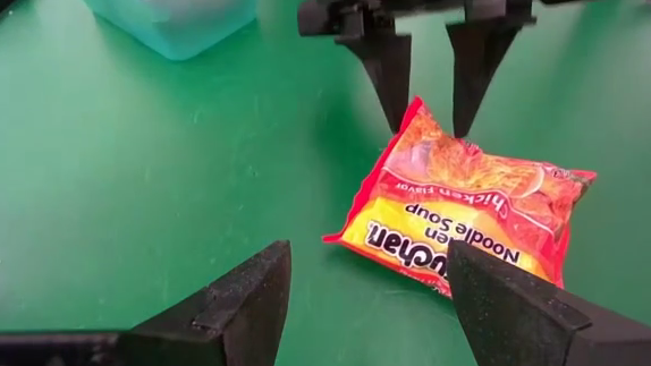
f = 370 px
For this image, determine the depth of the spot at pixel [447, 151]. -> 9.4 inches.
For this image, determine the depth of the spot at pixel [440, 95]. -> 12.7 inches.
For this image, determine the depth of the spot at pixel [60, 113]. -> 12.6 inches.
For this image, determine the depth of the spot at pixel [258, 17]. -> 15.7 inches.
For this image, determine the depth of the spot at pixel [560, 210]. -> 8.3 inches.
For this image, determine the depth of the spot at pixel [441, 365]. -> 7.7 inches.
